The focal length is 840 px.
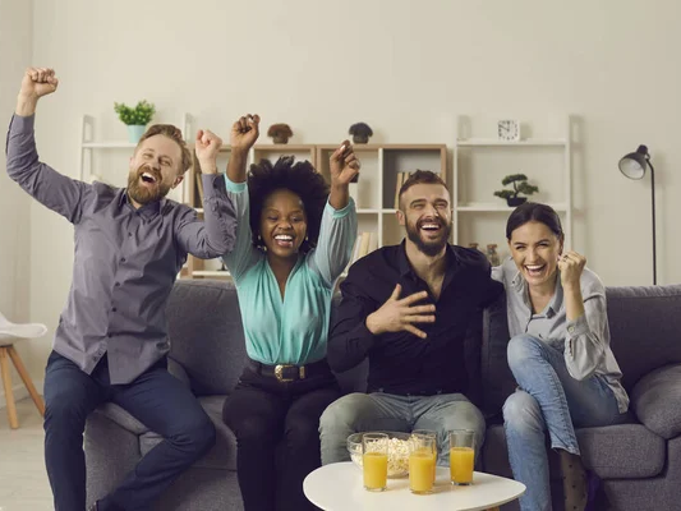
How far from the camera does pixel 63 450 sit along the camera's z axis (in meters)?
2.36

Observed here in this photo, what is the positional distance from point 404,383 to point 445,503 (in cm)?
80

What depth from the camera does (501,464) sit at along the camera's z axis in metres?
2.38

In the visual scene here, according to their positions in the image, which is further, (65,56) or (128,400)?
(65,56)

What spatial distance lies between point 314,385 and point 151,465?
0.53m

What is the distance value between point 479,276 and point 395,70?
259 centimetres

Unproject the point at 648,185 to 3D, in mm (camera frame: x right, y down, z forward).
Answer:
(1776, -402, 4810)

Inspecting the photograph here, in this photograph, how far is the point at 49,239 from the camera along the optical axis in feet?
16.9

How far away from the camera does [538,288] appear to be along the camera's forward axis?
258cm

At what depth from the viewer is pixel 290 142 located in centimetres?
500

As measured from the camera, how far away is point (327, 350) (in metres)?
2.49

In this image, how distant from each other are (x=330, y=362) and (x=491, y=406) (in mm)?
620

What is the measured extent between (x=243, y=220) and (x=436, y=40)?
2.76 metres

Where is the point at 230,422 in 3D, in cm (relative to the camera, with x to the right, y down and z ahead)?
(-32, 48, 240)

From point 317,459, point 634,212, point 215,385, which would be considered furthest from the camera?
point 634,212

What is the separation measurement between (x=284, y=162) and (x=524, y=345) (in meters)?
0.97

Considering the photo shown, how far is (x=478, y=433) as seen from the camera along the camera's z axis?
2284 millimetres

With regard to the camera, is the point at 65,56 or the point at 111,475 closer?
the point at 111,475

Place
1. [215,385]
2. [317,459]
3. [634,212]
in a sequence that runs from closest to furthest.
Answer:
[317,459], [215,385], [634,212]

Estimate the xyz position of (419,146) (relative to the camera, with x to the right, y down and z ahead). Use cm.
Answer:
(45, -62, 476)

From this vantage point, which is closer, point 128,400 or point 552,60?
point 128,400

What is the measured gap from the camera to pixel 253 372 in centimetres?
256

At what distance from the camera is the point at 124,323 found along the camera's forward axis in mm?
2530
